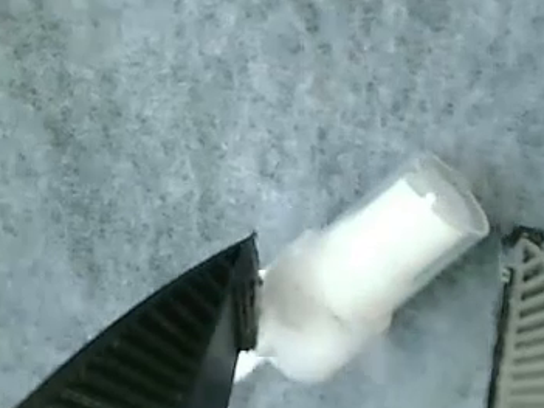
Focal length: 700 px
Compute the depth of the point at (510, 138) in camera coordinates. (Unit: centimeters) 11.4
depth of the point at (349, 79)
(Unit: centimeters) 11.7
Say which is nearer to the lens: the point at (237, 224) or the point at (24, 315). point at (237, 224)
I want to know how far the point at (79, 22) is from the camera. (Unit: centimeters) 12.7
